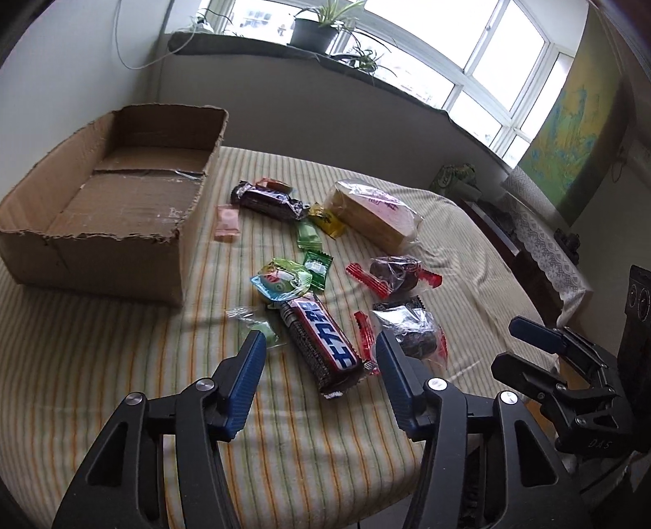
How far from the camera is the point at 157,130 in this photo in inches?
9.82

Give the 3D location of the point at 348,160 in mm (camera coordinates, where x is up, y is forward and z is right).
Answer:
(360, 822, 79)

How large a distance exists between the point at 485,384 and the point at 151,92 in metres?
0.949

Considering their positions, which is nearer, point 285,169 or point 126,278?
point 126,278

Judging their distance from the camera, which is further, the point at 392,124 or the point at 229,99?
the point at 392,124

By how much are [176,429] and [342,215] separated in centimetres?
25.6

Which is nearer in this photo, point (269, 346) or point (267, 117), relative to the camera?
point (269, 346)

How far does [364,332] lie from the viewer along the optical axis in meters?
0.181

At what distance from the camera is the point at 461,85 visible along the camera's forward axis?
4.124ft

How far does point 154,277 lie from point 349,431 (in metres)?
0.143

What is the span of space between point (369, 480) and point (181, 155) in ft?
1.223

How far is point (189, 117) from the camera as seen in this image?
0.833 ft

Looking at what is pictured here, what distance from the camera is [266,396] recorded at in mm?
128

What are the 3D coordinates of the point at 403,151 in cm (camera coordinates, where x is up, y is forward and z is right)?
(41.7, 83.5, 28.7)

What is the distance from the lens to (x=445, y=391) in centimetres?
7.0

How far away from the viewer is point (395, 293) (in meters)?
0.219

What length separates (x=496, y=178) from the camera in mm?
1002
